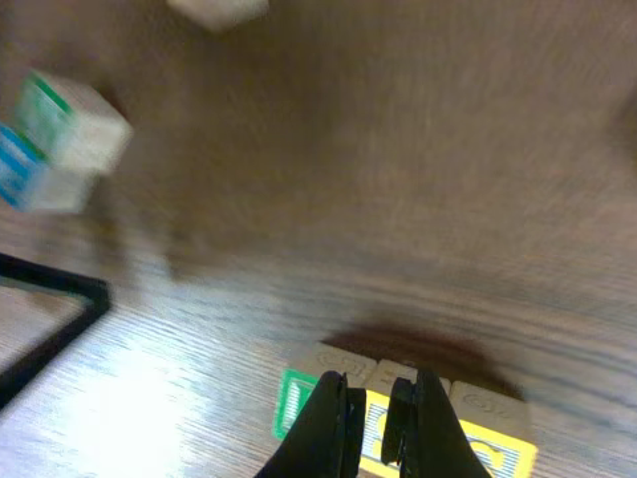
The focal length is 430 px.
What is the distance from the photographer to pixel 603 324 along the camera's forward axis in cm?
14.5

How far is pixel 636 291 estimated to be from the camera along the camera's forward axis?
0.461 ft

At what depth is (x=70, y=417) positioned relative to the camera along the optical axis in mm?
253

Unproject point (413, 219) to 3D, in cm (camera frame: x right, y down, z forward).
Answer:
(3.8, -0.8, 16.8)

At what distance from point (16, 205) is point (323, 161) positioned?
5.76 inches

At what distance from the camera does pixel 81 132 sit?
201mm

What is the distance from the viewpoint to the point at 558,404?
0.15 m

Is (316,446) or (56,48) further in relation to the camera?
(56,48)

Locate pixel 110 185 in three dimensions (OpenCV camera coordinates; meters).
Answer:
(-0.105, -0.027, 0.225)

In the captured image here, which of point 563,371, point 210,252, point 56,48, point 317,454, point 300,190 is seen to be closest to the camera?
point 317,454

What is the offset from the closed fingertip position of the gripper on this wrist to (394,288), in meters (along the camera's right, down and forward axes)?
(0.024, -0.014, 0.079)

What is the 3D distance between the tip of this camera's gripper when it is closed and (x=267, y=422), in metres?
0.12

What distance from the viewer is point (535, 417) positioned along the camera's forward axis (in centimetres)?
15.7

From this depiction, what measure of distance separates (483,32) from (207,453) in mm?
226

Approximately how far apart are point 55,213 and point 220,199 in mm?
106

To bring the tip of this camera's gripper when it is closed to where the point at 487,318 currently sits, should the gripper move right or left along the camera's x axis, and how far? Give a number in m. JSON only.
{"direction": "right", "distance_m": 0.058}

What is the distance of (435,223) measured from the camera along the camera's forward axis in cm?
16.5

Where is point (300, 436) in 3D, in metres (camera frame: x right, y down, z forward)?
(-0.003, 0.030, 0.065)

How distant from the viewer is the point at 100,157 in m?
0.22

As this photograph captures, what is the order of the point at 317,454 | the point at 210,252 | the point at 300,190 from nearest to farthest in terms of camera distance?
1. the point at 317,454
2. the point at 300,190
3. the point at 210,252

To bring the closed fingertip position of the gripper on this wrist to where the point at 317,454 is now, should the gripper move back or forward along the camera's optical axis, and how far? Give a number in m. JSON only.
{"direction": "back", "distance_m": 0.034}

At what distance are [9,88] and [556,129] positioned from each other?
275 millimetres

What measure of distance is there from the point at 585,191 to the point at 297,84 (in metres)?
0.12

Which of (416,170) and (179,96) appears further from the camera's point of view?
(179,96)

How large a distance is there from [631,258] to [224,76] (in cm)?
17.7

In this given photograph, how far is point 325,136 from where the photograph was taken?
0.587 ft
